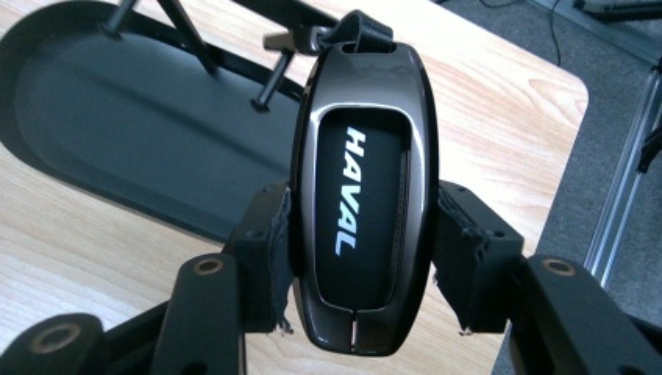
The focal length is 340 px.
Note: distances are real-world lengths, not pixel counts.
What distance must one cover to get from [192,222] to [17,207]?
0.484 feet

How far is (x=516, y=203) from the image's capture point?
1.108 feet

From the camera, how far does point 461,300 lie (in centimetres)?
7.9

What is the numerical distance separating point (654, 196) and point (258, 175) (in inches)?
49.22

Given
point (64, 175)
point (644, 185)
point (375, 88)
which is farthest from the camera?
point (644, 185)

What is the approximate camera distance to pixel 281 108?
319 millimetres

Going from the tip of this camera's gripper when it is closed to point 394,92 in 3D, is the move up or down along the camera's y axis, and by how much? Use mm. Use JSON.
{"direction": "up", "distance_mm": 31}

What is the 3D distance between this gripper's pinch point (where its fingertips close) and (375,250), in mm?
23

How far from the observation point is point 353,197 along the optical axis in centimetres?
9.2

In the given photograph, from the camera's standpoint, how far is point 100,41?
0.307m

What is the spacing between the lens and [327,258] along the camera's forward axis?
93mm

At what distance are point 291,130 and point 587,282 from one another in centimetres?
27.9

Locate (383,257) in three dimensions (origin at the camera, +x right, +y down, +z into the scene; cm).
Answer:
(1.4, 1.9, 9.3)

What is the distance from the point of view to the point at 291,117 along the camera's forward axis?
31.9 cm

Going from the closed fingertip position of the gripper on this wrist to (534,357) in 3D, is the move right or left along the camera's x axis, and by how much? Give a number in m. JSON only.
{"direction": "right", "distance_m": 0.029}

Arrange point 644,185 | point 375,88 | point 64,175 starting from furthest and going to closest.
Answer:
point 644,185, point 64,175, point 375,88

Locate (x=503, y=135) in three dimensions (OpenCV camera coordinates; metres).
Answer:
(0.175, -0.052, 0.341)

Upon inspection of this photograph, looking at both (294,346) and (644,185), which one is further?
(644,185)

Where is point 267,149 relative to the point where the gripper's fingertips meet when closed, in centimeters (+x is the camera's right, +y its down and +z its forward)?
(-6.7, -4.2, 20.3)

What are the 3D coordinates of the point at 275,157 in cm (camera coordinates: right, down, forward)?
(-5.1, -2.8, 31.6)

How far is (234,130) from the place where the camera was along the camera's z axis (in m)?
0.314

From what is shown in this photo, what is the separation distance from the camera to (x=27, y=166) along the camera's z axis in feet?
0.964

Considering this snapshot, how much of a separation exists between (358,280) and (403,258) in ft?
0.046

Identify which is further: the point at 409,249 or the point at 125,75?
the point at 125,75

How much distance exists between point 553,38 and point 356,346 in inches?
49.05

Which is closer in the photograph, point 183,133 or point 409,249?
point 409,249
